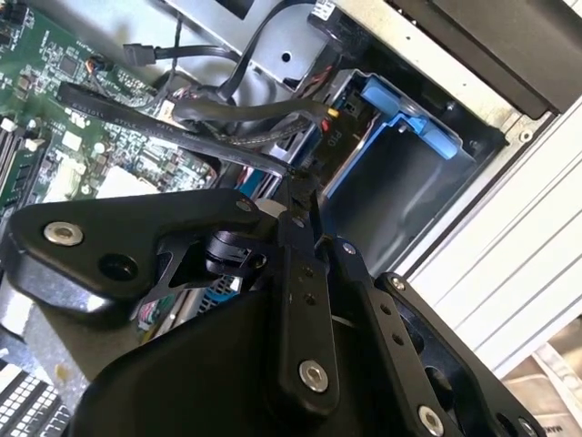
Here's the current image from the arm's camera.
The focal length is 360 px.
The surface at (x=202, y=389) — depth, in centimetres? 6.0 centimetres
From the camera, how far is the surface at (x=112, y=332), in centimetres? 6.6 centimetres
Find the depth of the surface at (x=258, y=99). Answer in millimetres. 290 millimetres
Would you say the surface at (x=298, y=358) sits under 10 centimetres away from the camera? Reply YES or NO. YES
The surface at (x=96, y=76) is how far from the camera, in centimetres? 27.3 centimetres
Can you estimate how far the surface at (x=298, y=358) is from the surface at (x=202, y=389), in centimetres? 1.8 centimetres
